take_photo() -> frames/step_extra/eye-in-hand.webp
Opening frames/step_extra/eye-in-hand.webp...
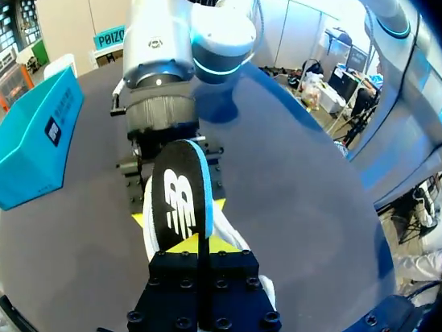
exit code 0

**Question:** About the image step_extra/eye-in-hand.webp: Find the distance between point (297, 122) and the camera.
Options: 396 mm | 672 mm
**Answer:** 396 mm

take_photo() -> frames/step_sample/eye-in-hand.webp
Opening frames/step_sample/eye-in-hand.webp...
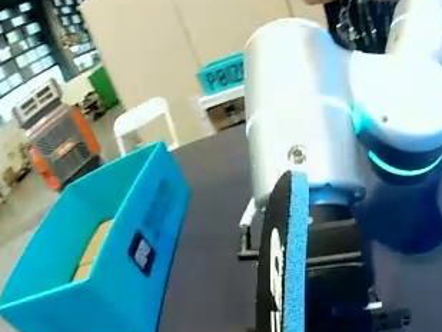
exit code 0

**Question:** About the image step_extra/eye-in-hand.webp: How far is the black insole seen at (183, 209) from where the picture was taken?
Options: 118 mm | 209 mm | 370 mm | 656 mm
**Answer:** 118 mm

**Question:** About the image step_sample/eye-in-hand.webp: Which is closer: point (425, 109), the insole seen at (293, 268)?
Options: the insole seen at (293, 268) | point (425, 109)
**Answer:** the insole seen at (293, 268)

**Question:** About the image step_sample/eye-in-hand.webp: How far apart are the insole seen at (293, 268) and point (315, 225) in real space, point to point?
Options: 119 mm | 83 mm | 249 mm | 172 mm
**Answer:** 119 mm

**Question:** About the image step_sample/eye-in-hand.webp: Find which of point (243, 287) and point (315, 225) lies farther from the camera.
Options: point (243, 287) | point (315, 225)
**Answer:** point (243, 287)

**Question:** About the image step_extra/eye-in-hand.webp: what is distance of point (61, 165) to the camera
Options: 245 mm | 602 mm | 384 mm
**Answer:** 245 mm

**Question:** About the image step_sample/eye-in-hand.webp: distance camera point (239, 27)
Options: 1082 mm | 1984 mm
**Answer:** 1984 mm

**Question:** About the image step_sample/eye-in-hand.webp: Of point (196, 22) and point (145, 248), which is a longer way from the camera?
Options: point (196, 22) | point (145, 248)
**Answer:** point (196, 22)

